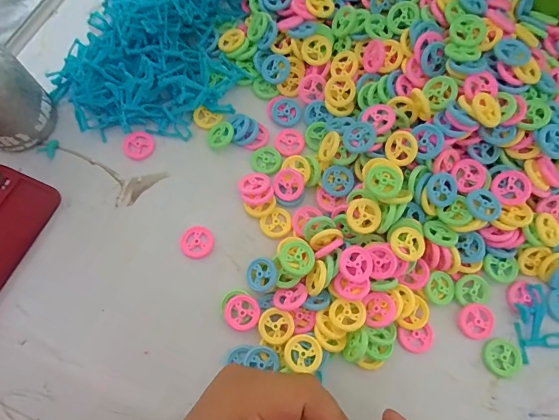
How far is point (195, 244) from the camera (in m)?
0.357
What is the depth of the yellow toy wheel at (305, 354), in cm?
31.6
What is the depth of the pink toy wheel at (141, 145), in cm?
39.0
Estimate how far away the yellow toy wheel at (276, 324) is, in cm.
32.6
